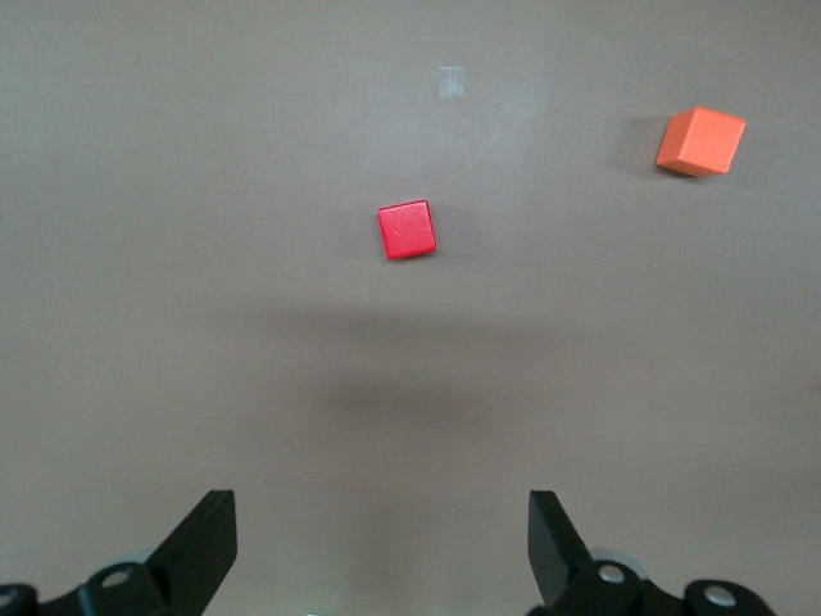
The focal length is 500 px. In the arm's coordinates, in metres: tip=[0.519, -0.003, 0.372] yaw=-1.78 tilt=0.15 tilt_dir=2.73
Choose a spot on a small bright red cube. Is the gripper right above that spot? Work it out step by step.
Small bright red cube: pixel (406, 223)
Spot straight below the gripper: (415, 289)
Gap right in the image ≈ -0.006 m
Gap up in the image ≈ 0.071 m
Image right, in the arm's axes = (cos(yaw), sin(yaw)) = (cos(-1.78), sin(-1.78)) = (-0.208, -0.978)
Image up, in the arm's axes = (-sin(yaw), cos(yaw)) = (0.978, -0.208)
Move = gap right × image right + gap up × image up = -0.006 × (-0.208, -0.978) + 0.071 × (0.978, -0.208) = (0.071, -0.009) m
New position = tip + move = (0.519, -0.003) + (0.071, -0.009) = (0.590, -0.012) m
Distance to move = √(0.071² + (-0.009)²) = 0.072 m
Lined up (within 0.02 m)? 0.072 ≥ 0.02, so no
